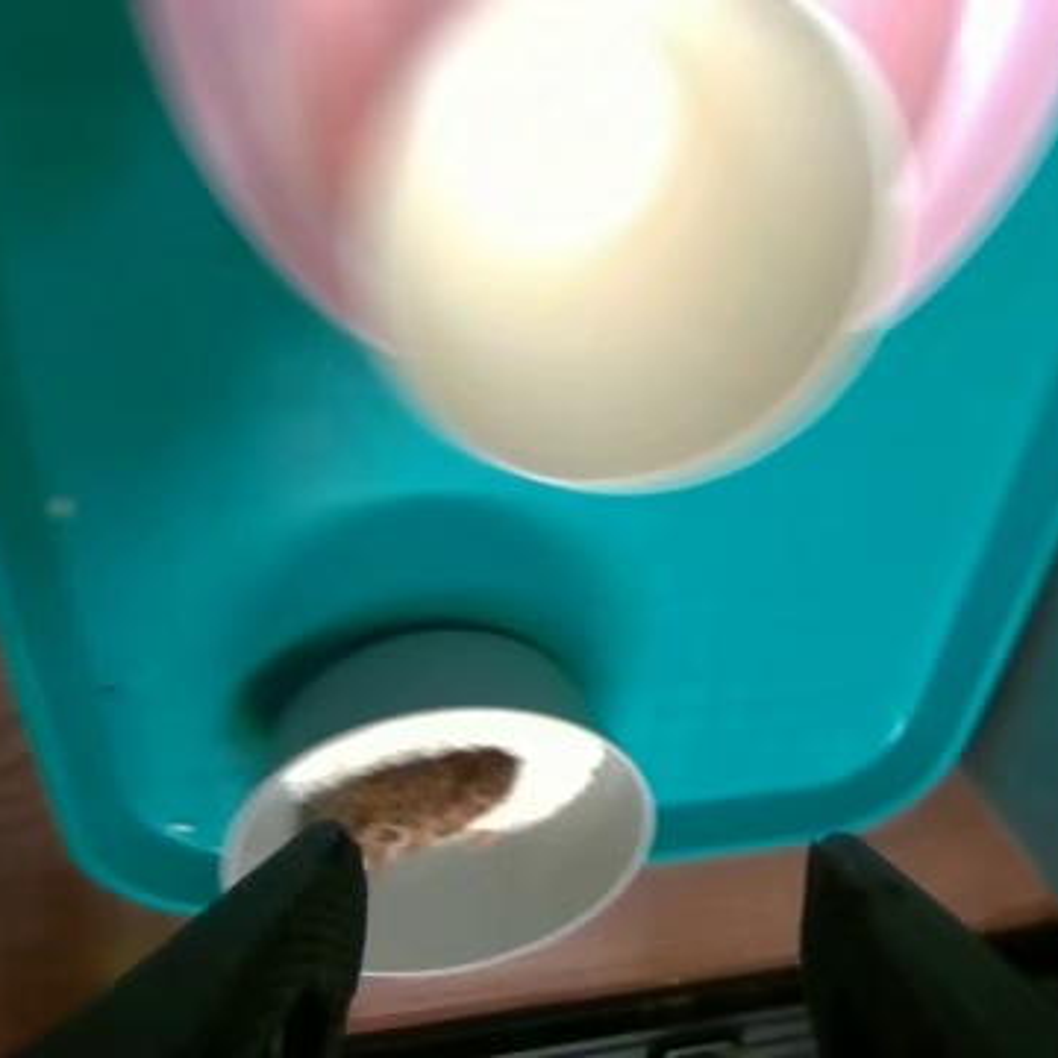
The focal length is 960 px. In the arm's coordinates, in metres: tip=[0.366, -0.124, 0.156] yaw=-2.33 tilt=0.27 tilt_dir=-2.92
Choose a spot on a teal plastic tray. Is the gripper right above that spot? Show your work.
Teal plastic tray: at (221, 512)
Spot straight below the gripper: (431, 292)
Offset right in the image ≈ -0.058 m
Offset up in the image ≈ -0.055 m
Image right, in the arm's axes = (cos(yaw), sin(yaw)) = (cos(-2.33), sin(-2.33)) = (-0.688, -0.725)
Image up, in the arm's axes = (-sin(yaw), cos(yaw)) = (0.725, -0.688)
Move = offset right × image right + offset up × image up = -0.058 × (-0.688, -0.725) + (-0.055) × (0.725, -0.688) = (0.000, 0.080) m
New position = tip + move = (0.366, -0.124) + (0.000, 0.080) = (0.366, -0.044) m
Length of the move = √(0.000² + 0.080²) = 0.080 m
Lined up (within 0.02 m)? 0.080 ≥ 0.02, so no
